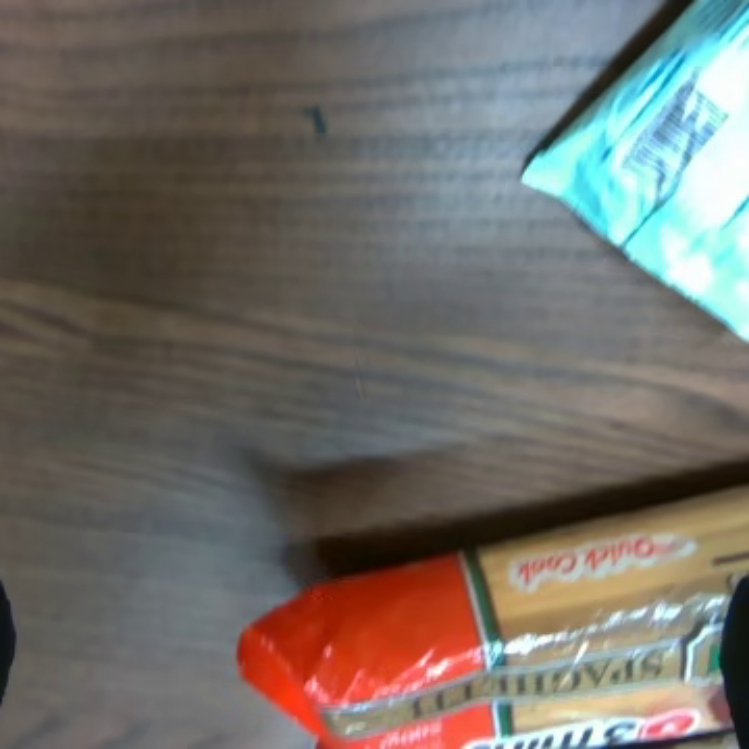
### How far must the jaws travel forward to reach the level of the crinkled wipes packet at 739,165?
9 cm along the approach axis.

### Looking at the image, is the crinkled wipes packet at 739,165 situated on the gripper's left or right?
Pretty sure it's right.

